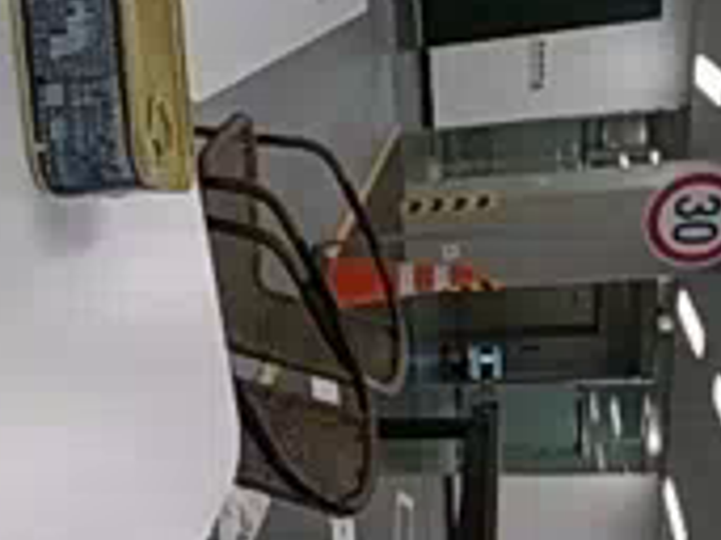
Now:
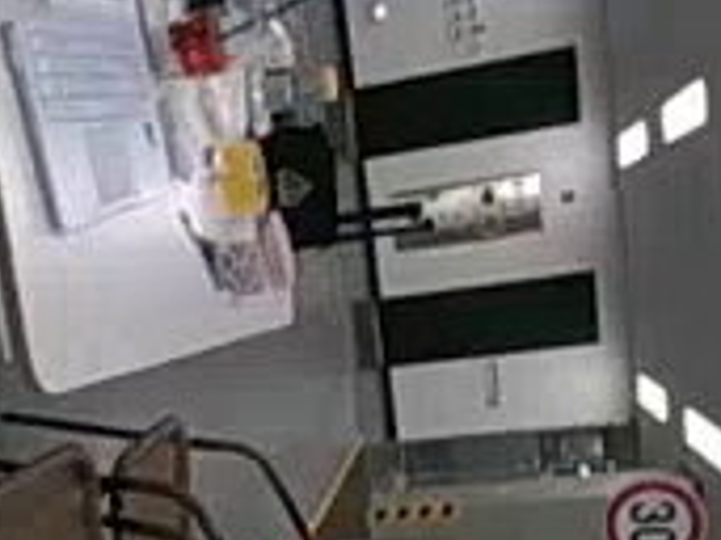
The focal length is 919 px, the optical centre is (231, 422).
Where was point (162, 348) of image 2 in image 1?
[268, 47]
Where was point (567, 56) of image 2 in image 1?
out of view
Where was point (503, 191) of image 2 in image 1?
out of view
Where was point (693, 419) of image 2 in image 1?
out of view
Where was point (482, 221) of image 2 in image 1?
out of view
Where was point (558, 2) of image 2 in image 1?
out of view
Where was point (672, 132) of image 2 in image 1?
out of view
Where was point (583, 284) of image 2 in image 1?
out of view
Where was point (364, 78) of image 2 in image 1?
out of view
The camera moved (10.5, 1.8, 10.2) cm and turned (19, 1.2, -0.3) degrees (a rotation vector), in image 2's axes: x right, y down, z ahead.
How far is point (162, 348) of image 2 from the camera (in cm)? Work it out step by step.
Same point in image 1: (268, 47)
Lens distortion: small
Without the rotation = (268, 47) rotated by (-19, -1.2, 0.3) degrees = (248, 371)
Disparity in x = 248 − 162 = 86 px
Pixels from centre = 248 − 231 = 17 px
Depth = (focal length × move right − pixels from centre × move ahead) / disparity = (919 × 10.5 − 17 × 10.2) / 86 = (9649.5 − 173.4) / 86 = 9476.1 / 86 = 110.2 cm
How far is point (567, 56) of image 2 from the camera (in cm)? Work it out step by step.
Same point in image 1: out of view, so can't triangulate
Depth by eye ≈ 785.8 cm
